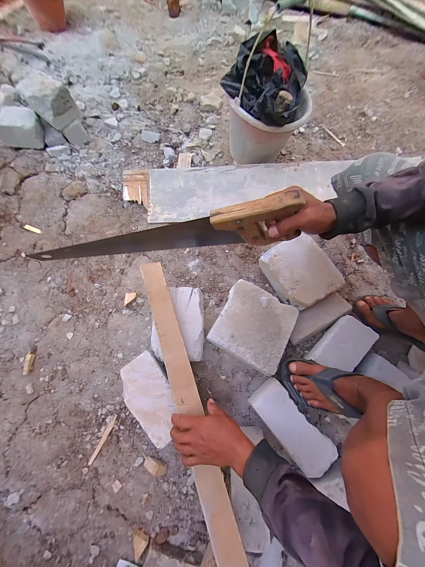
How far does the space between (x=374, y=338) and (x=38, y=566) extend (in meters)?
0.923

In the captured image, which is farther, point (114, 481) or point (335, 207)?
point (114, 481)

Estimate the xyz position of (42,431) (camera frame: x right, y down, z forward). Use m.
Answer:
(-0.444, 0.385, 0.517)

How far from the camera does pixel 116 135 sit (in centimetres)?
84.8

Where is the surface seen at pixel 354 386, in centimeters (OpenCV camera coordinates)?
(30.7, 22.3, 42.8)

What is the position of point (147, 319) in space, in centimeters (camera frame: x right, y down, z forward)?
(-20.1, 11.1, 61.1)

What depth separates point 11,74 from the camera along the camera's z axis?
100.1cm

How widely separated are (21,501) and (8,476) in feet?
0.215

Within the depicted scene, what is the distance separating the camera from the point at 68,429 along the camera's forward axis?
51.9 centimetres

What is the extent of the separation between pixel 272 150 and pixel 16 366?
1052 mm

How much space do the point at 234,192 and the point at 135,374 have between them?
2.114 feet

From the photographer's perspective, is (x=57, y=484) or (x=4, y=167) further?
(x=4, y=167)

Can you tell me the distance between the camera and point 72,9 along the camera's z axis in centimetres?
114.6

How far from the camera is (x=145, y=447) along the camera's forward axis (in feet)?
1.676

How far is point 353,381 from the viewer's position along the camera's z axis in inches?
17.11

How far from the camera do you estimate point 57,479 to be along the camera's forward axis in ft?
1.590

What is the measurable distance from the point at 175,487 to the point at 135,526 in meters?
0.115

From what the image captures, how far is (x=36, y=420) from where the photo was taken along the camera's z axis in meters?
0.528

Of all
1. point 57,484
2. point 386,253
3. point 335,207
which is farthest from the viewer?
point 57,484

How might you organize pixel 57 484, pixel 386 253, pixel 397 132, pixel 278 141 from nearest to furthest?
pixel 386 253 < pixel 57 484 < pixel 278 141 < pixel 397 132

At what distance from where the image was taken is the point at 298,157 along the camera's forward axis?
0.810 meters

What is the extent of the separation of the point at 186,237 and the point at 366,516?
0.371m

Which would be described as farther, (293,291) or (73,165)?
(73,165)
